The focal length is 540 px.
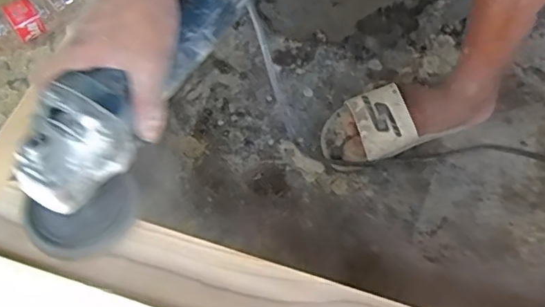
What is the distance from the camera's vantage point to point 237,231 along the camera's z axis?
760 mm

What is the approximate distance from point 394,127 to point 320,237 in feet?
0.624

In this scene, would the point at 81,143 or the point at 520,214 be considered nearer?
the point at 81,143

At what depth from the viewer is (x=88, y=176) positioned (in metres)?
0.399

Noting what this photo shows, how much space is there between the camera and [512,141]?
847 millimetres

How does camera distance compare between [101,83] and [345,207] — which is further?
[345,207]

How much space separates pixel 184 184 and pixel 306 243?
0.646 ft

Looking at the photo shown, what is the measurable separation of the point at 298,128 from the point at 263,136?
5.7cm

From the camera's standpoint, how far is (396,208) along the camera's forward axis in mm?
785

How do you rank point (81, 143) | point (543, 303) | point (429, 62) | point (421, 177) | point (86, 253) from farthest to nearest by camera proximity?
point (429, 62), point (421, 177), point (543, 303), point (86, 253), point (81, 143)

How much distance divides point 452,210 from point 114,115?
555 millimetres

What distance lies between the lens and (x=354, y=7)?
38.15 inches

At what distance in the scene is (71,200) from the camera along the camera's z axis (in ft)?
1.331

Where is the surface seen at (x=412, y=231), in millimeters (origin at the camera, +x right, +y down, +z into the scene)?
(199, 110, 767)

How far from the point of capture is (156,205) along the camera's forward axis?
30.24 inches

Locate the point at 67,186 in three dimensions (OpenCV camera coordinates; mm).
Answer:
(-150, 24, 391)

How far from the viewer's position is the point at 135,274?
44.3cm

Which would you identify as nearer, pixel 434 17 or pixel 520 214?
pixel 520 214

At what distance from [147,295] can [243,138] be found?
42.2cm

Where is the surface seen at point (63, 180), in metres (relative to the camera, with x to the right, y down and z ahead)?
(-0.151, 0.020, 0.387)

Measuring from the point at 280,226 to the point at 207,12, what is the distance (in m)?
0.393

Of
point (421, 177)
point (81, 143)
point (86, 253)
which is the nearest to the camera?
point (81, 143)

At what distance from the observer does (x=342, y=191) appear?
0.795 metres
